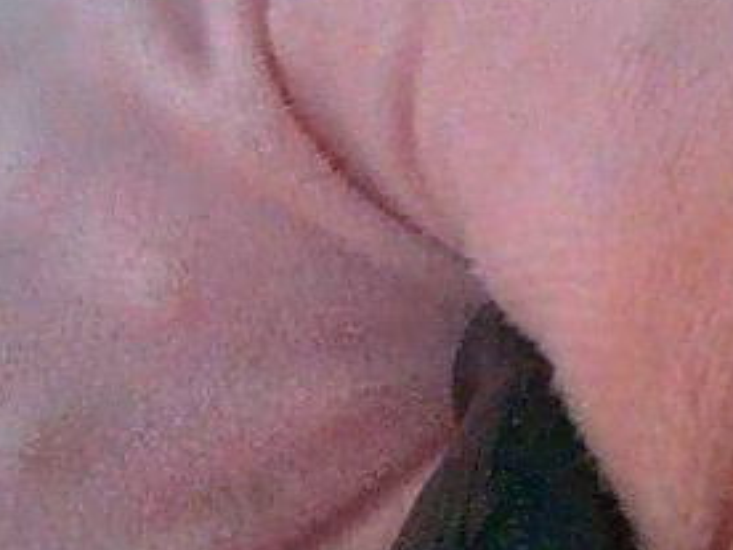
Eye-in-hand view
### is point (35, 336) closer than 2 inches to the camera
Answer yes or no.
No.

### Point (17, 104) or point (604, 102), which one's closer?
Point (604, 102).

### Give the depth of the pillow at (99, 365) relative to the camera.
4.0 inches.

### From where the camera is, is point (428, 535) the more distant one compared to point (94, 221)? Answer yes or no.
No.

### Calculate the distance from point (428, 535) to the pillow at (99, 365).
1.8 inches.

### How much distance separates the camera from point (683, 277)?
2.5 inches.

